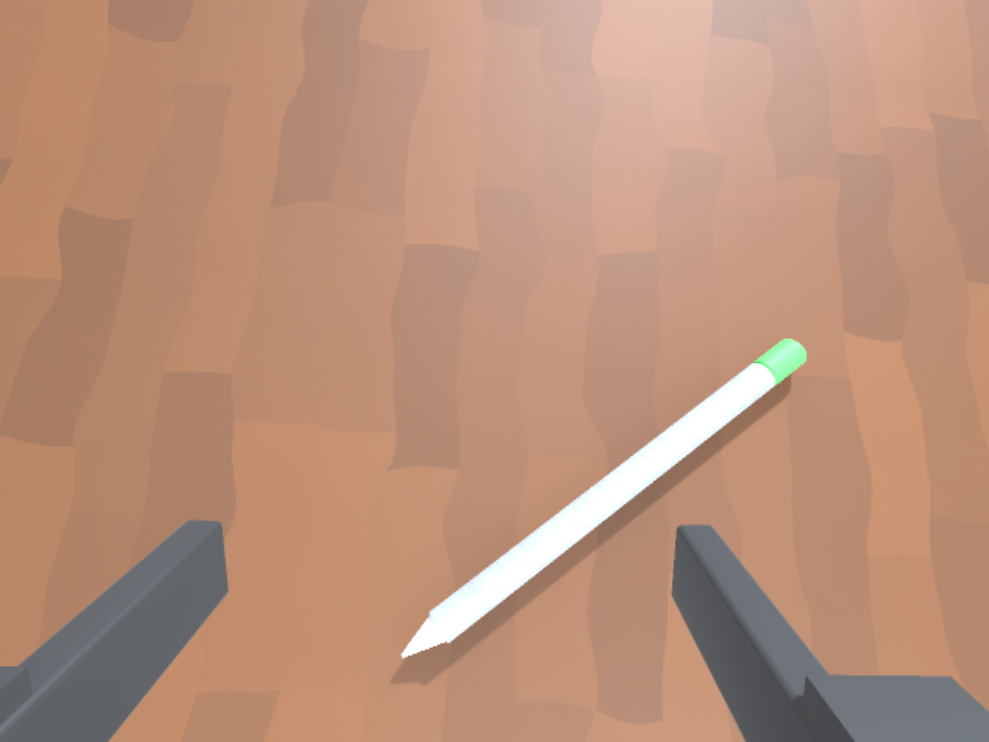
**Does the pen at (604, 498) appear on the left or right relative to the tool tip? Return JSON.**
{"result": "right"}

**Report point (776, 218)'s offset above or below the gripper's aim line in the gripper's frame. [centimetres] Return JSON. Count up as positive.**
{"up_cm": 7.5}

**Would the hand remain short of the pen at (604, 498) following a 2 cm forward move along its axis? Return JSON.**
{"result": true}

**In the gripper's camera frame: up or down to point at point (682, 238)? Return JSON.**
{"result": "up"}

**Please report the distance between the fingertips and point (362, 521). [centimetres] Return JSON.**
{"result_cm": 4.3}

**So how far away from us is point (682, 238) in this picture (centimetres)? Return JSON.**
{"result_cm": 18.0}

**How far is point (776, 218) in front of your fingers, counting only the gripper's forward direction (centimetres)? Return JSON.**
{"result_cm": 8.4}

